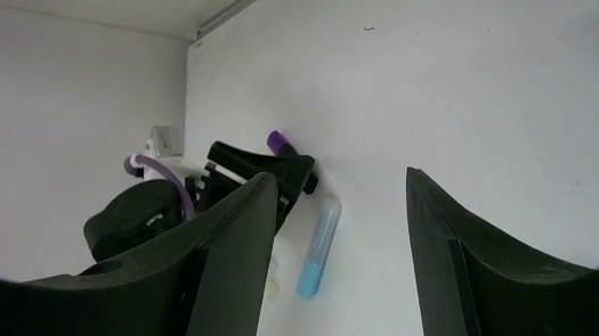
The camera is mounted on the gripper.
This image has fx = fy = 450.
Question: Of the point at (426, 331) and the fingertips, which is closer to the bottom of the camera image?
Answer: The point at (426, 331) is closer to the bottom edge than the fingertips.

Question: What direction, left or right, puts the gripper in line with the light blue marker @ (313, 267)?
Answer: Left, that's it.

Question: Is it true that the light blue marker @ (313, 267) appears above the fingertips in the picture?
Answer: No.

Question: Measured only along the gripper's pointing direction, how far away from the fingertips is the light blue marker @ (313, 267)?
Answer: Approx. 11.4 cm.

